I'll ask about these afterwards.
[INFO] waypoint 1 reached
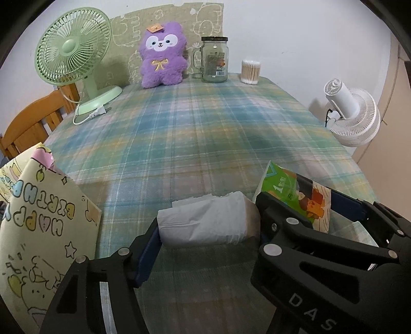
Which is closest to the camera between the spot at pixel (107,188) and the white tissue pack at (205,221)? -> The white tissue pack at (205,221)
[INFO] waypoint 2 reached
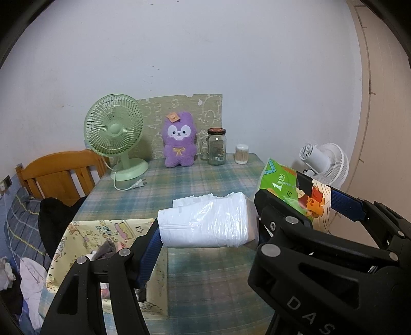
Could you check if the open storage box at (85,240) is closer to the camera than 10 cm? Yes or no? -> No
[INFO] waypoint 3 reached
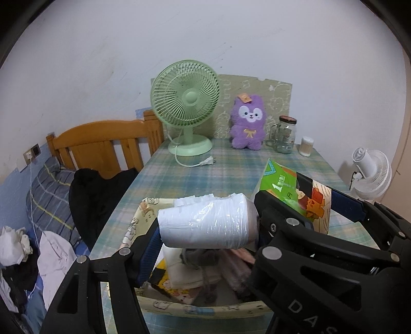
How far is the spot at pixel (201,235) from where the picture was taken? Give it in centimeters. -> 9.2 cm
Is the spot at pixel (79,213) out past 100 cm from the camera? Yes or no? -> No
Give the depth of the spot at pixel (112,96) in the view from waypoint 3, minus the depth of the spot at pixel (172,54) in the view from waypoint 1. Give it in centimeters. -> 25.3 cm
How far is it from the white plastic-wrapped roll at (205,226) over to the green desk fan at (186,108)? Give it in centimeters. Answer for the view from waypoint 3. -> 39.9 cm
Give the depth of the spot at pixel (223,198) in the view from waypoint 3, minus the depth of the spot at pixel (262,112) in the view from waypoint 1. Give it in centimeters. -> -16.2 cm
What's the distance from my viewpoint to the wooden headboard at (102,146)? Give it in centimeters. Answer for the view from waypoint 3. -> 70.7 cm
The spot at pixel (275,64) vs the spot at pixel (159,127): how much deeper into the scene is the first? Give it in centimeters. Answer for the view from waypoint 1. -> 20.0 cm
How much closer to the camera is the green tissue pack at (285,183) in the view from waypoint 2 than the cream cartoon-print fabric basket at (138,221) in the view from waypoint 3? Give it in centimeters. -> 8.2 cm
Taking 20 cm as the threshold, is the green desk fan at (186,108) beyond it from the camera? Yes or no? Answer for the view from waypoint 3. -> Yes
